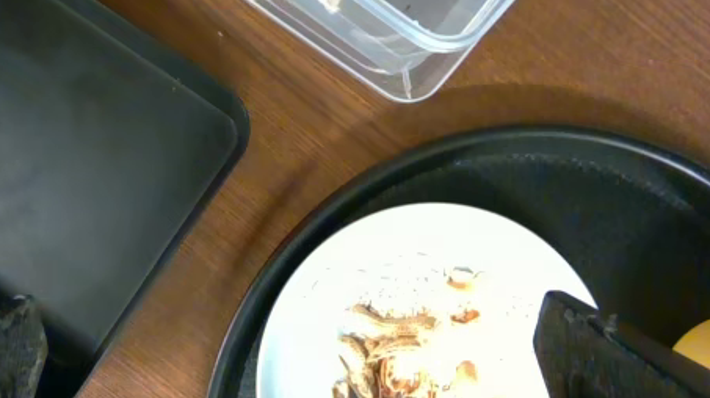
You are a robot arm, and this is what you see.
1. how much to nudge the hand left or right for the round black tray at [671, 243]
right by 21.6 centimeters
2. What depth does the camera see the round black tray at?
28.9 centimeters
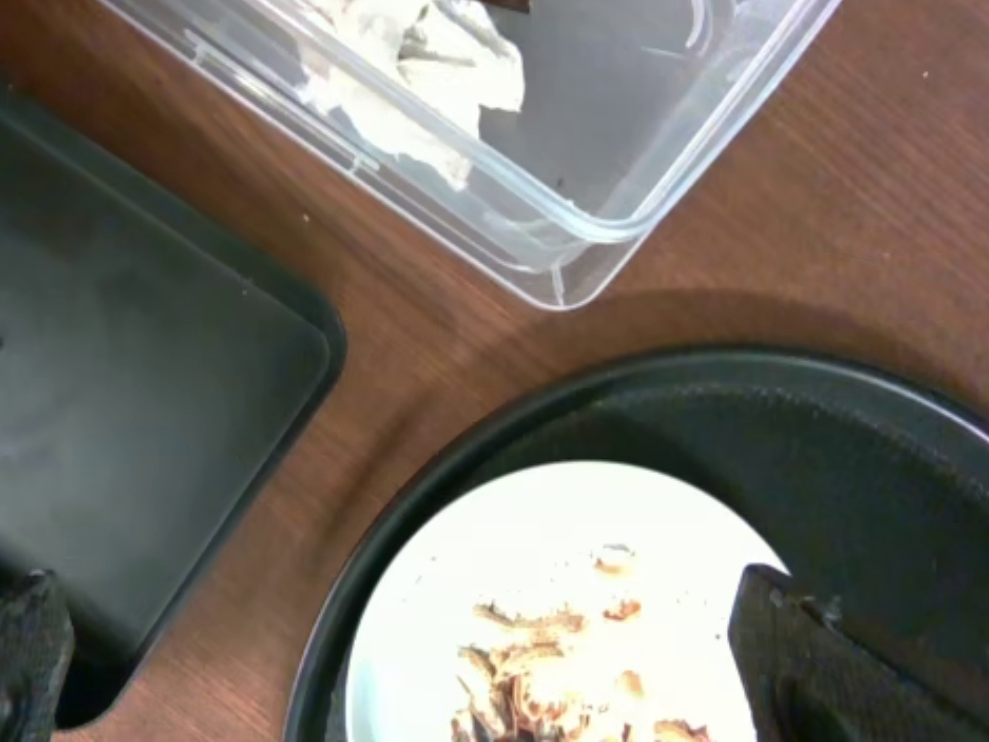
3. how much to nudge the hand left or right for the round black tray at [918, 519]
right by 21.7 centimeters
4. What depth does the camera see the round black tray at?
28.8 centimeters
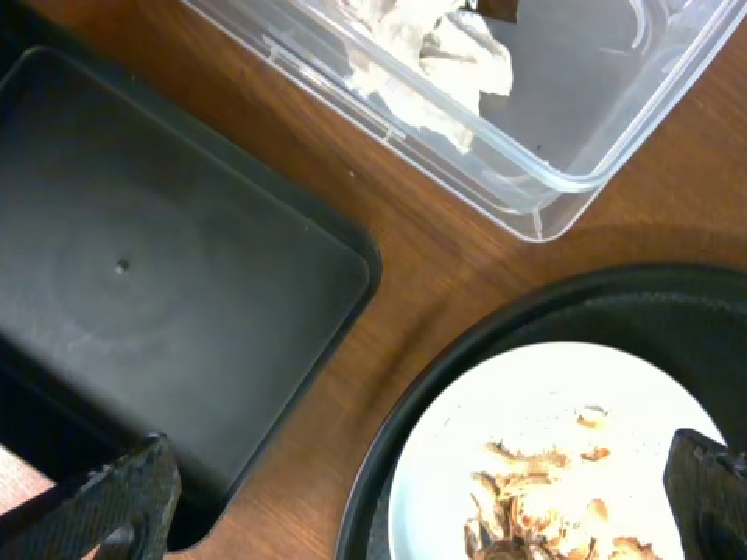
5. how much to nudge the hand left or right for the shallow black rectangular tray at [153, 285]
left by 15.9 centimeters
6. What depth does the camera see the shallow black rectangular tray at [153, 285] at?
29.3 centimeters
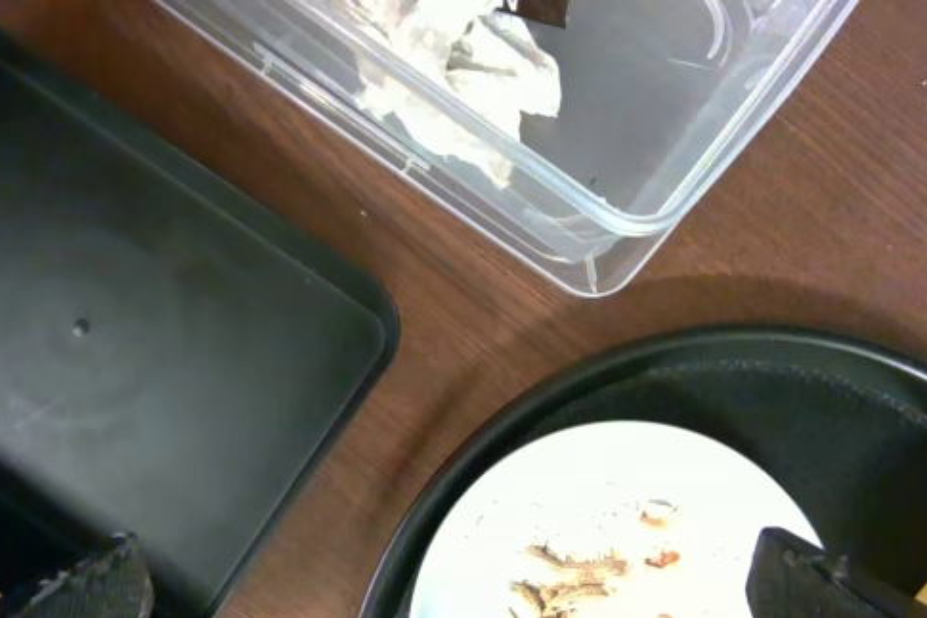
7. how much to nudge the hand left or right for the shallow black tray at [918, 475]
right by 22.0 centimeters
8. What depth does the camera see the shallow black tray at [918, 475] at?
29.1 centimeters
